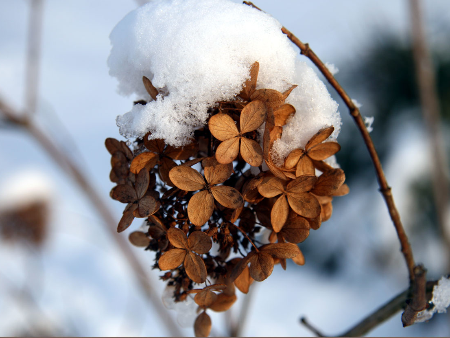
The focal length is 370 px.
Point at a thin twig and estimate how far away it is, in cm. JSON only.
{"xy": [368, 143], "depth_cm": 16.8}
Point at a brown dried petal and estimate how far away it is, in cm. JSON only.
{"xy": [280, 250], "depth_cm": 14.5}
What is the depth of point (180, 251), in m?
0.144
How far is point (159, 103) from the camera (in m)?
0.152
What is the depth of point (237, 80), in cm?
14.9
